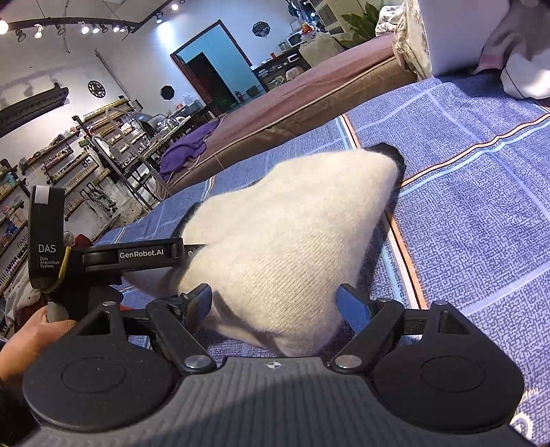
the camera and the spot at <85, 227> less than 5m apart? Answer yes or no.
yes

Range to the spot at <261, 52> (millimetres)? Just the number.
4004

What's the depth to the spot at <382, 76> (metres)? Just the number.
0.780

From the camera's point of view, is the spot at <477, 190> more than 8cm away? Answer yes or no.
yes

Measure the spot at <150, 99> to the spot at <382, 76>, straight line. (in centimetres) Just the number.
499.3

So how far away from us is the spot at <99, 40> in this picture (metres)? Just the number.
3.212

